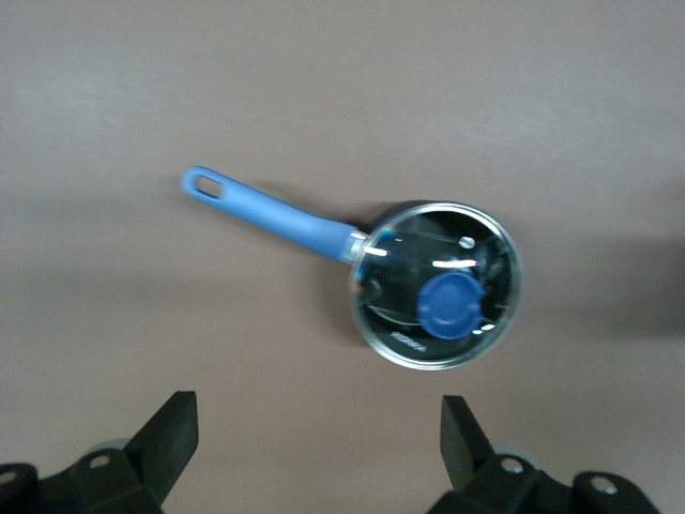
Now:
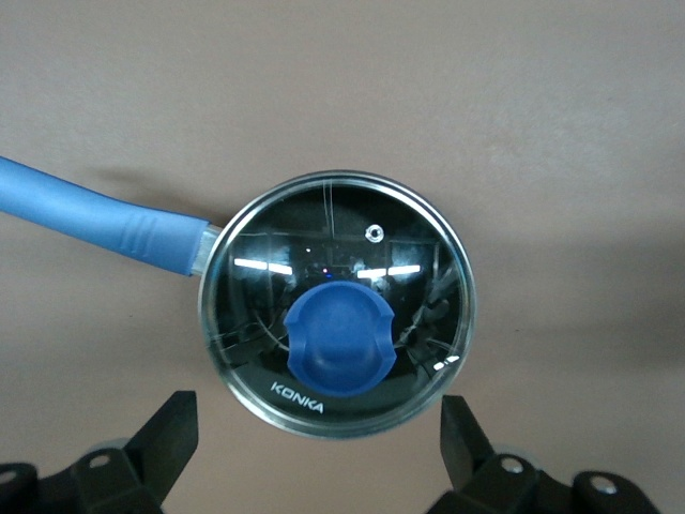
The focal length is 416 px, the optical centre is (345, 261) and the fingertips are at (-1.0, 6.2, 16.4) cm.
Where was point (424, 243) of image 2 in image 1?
[495, 249]
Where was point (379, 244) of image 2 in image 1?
[470, 249]
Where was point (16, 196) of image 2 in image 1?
[253, 210]
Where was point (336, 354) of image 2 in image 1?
[446, 314]
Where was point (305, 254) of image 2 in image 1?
[422, 253]
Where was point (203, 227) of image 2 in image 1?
[350, 230]
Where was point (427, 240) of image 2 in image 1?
[498, 248]
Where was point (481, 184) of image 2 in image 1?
[522, 205]
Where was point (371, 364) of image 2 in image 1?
[465, 321]
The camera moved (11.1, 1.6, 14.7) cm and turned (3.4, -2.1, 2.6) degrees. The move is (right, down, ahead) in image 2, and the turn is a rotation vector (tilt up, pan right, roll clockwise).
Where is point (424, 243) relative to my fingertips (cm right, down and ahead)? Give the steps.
In image 1: (495, 249)
Lens distortion: small
Without the rotation = (495, 249) rotated by (-3.4, 2.1, -2.6) degrees = (512, 266)
Shift in x = 512 - 424 = 88 px
Pixels from centre = 512 - 345 = 167 px
Depth = (focal length × move right - pixels from centre × move ahead) / shift = (416 × 11.1 - 167 × 14.7) / 88 = (4617.6 - 2454.9) / 88 = 2162.7 / 88 = 24.6 cm
Right of the camera = (x - centre x) × depth / focal length = (424 - 345) × 24.6 / 416 = 4.7 cm
Down from the camera = (y - centre y) × depth / focal length = (243 - 261) × 24.6 / 416 = -1.1 cm
From the fingertips = (right, down, depth) - fingertips = (4.7, -1.1, 24.6) - (-1.0, 6.2, 16.4) = (5.7, -7.3, 8.2) cm
Would closing now pinch that exact spot? no
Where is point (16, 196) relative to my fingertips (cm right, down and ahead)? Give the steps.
In image 1: (253, 210)
Lens distortion: small
Without the rotation = (253, 210) rotated by (-3.4, 2.1, -2.6) degrees = (268, 239)
Shift in x = 268 - 16 = 252 px
Pixels from centre = 268 - 345 = -77 px
Depth = (focal length × move right - pixels from centre × move ahead) / shift = (416 × 11.1 - (-77) × 14.7) / 252 = (4617.6 - (-1131.9)) / 252 = 5749.5 / 252 = 22.8 cm
Right of the camera ≈ -18.3 cm
Down from the camera ≈ -3.6 cm
From the fingertips = (right, down, depth) - fingertips = (-18.3, -3.6, 22.8) - (-1.0, 6.2, 16.4) = (-17.3, -9.8, 6.4) cm
Would closing now pinch that exact spot? no
